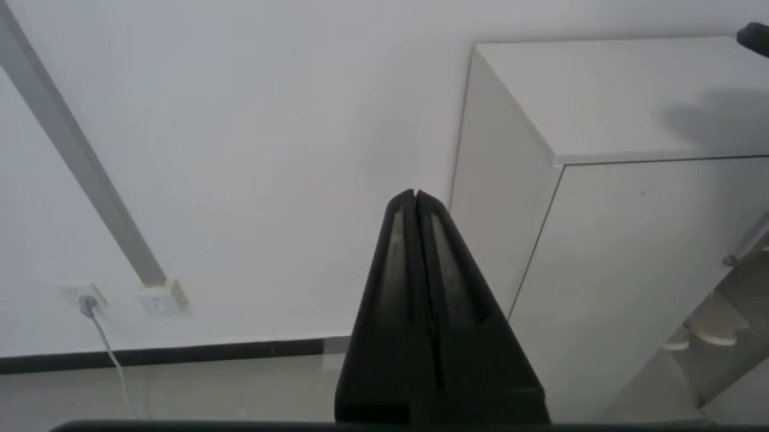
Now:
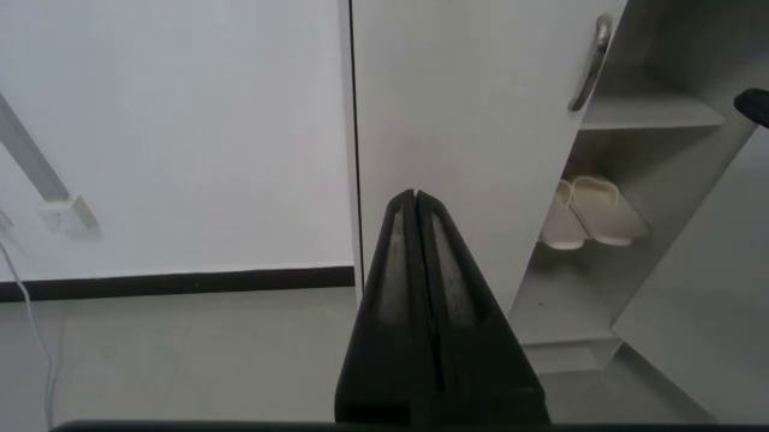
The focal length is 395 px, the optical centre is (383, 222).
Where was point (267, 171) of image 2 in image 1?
[364, 257]
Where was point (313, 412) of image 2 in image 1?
out of view
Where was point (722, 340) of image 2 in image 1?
out of view
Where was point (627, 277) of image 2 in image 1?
[718, 362]
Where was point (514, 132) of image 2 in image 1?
[675, 291]
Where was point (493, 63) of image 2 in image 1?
[679, 249]
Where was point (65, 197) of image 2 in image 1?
[163, 282]
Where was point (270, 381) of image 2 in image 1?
out of view
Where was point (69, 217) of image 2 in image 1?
[166, 301]
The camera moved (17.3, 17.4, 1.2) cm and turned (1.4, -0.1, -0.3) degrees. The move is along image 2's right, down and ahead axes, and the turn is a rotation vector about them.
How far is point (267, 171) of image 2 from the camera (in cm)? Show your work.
In image 1: (364, 257)
Lens distortion: small
Without the rotation = (364, 257) rotated by (-1.4, 0.1, 0.3) degrees = (364, 267)
Shift in x = 364 - 267 = 97 px
Pixels from centre = 364 - 383 = -19 px
Depth = (focal length · move right - pixels from centre · move ahead) / shift = (395 · 17.3 - (-19) · 1.2) / 97 = (6833.5 - (-22.8)) / 97 = 6856.3 / 97 = 70.7 cm
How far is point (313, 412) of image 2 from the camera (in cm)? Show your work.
In image 1: out of view, so can't triangulate
Depth by eye ≈ 72.3 cm
